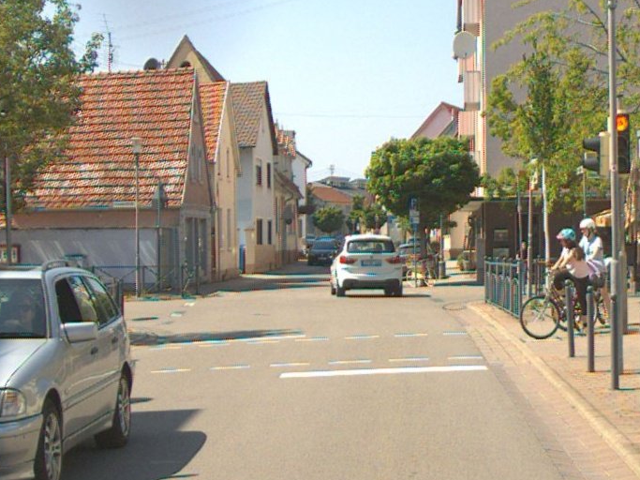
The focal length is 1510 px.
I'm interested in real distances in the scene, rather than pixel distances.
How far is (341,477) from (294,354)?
34.4 feet

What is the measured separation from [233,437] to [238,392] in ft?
12.0

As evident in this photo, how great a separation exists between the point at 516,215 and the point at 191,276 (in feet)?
39.6

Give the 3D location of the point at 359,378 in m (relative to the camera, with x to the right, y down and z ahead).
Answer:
(0.44, 1.47, 16.84)

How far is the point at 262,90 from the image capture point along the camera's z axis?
76325mm

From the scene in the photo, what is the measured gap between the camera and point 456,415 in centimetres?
1319

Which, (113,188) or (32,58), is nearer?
(32,58)

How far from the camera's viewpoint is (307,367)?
1846 cm

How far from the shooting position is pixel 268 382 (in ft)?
55.0

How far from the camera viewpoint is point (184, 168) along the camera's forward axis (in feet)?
176

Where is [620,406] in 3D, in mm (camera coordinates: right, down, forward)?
(2636, 1387, 13113)

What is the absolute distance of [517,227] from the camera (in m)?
58.8

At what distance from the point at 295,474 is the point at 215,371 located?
27.0 feet

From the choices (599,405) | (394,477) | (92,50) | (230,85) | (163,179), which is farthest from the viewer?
(230,85)

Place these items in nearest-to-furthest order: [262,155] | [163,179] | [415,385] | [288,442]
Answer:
[288,442] < [415,385] < [163,179] < [262,155]

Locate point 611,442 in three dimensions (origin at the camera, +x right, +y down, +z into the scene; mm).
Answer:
(2202, 1452, 11303)

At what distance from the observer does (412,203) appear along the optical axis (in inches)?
2067

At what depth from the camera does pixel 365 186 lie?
54.4 meters

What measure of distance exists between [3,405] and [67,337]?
1.22 metres

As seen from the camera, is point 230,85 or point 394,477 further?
point 230,85

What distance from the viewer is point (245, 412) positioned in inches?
561

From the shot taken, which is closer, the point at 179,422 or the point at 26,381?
the point at 26,381

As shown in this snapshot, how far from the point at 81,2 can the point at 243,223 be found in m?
44.6
